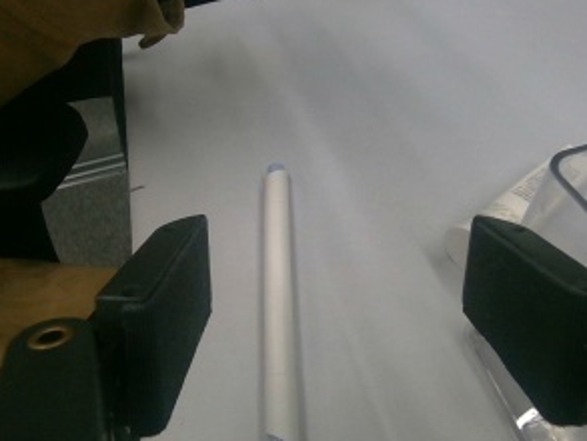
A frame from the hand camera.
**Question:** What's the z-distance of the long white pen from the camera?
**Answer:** 193 millimeters

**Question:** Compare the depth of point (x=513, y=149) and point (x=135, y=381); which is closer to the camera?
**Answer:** Point (x=135, y=381)

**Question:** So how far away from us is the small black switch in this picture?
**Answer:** This image doesn't seem to have a small black switch in it.

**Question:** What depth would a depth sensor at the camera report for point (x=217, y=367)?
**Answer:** 188 millimeters

